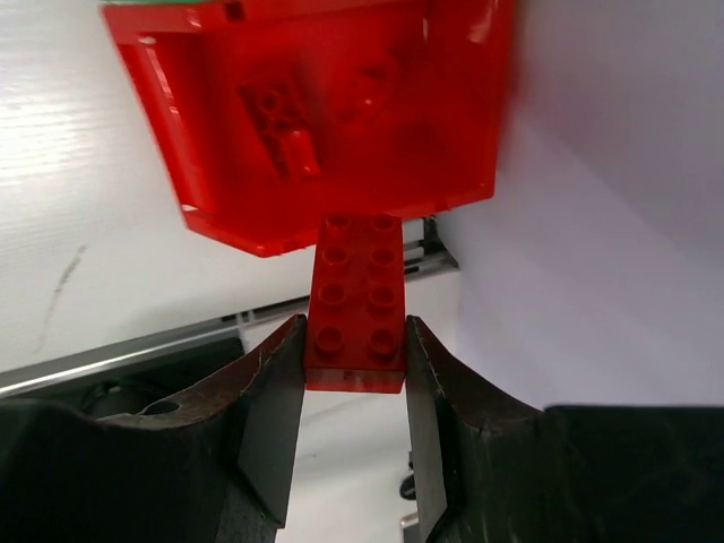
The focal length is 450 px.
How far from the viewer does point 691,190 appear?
0.158m

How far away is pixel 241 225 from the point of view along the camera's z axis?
24.8 cm

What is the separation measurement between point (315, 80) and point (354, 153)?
0.048m

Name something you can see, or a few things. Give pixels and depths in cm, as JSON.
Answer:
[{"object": "red brick", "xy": [356, 289], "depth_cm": 14.4}]

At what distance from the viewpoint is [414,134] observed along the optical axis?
28.2 centimetres

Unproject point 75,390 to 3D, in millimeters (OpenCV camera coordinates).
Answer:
(-225, 92, 333)

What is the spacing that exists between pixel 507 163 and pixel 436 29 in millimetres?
86

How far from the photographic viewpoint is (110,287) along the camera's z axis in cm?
30.5

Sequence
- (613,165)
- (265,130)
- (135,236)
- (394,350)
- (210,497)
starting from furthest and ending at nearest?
(135,236), (265,130), (613,165), (394,350), (210,497)

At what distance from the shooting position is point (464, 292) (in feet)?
1.240

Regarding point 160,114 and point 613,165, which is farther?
point 160,114

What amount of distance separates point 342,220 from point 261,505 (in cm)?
9.9

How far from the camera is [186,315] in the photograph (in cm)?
33.8

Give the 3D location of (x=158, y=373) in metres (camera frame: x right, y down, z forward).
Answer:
(-0.169, 0.083, 0.351)

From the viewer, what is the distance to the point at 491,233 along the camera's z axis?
305 millimetres

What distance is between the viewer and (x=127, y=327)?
32.7 cm

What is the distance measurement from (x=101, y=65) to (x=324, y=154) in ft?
0.415

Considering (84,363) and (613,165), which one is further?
(84,363)
